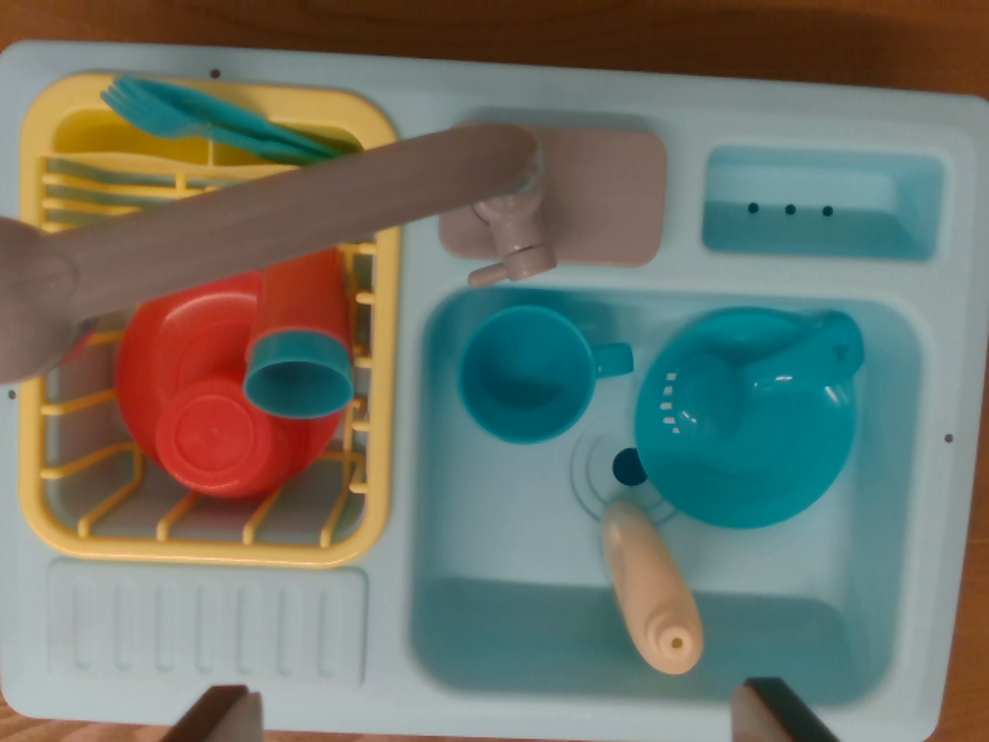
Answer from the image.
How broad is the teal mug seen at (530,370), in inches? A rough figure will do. 2 inches
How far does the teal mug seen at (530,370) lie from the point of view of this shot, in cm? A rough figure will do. 43 centimetres
